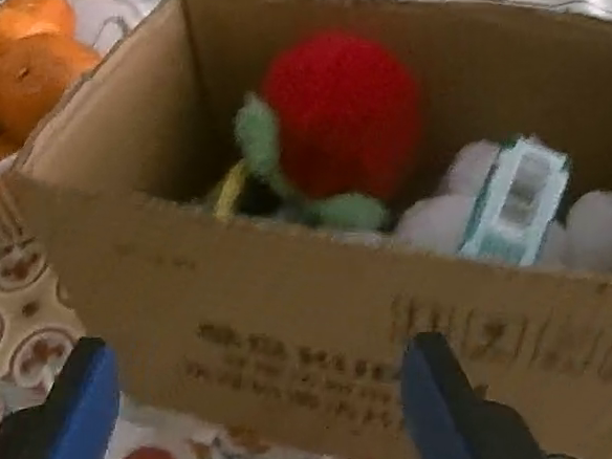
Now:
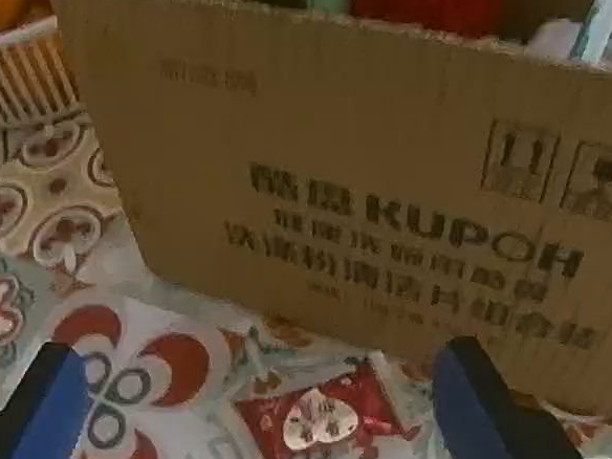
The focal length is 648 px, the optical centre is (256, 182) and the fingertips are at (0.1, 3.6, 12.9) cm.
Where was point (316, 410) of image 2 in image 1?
out of view
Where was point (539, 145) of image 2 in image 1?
[436, 313]
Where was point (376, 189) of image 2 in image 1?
[306, 342]
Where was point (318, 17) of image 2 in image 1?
[241, 221]
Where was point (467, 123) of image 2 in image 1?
[374, 298]
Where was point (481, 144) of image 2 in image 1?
[387, 312]
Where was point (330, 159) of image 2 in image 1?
[265, 321]
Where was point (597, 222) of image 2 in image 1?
[495, 364]
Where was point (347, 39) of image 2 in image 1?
[268, 240]
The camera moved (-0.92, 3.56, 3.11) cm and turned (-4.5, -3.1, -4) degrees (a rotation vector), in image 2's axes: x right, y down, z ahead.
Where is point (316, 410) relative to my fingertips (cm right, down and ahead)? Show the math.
Match in image 1: out of view, so can't triangulate
Depth by eye ≈ 22.0 cm
Right of the camera ≈ 2.1 cm
Down from the camera ≈ 8.2 cm
From the fingertips = (right, down, depth) − fingertips = (2.1, 8.2, 22.0) − (0.1, 3.6, 12.9) = (2.0, 4.6, 9.1) cm
Would closing now pinch that exact spot? no
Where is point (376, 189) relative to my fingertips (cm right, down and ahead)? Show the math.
Match in image 1: (306, 342)
Lens distortion: small
With the camera's turn undone = (306, 342) rotated by (4.5, 3.1, 4) degrees = (331, 294)
Disparity in y = 294 − 189 = 105 px
Pixels from centre = 294 − 182 = 112 px
Depth = (focal length × move down − pixels from centre × move ahead) ÷ disparity = (648 × 3.56 − 112 × 3.11) ÷ 105 = (2306.88 − 348.32) ÷ 105 = 1958.56 ÷ 105 = 18.7 cm
Right of the camera = (x − centre x) × depth ÷ focal length = (376 − 256) × 18.7 ÷ 648 = 3.5 cm
Down from the camera = (y − centre y) × depth ÷ focal length = (189 − 182) × 18.7 ÷ 648 = 0.2 cm
From the fingertips = (right, down, depth) − fingertips = (3.5, 0.2, 18.7) − (0.1, 3.6, 12.9) = (3.4, -3.4, 5.8) cm
Would closing now pinch that exact spot? no
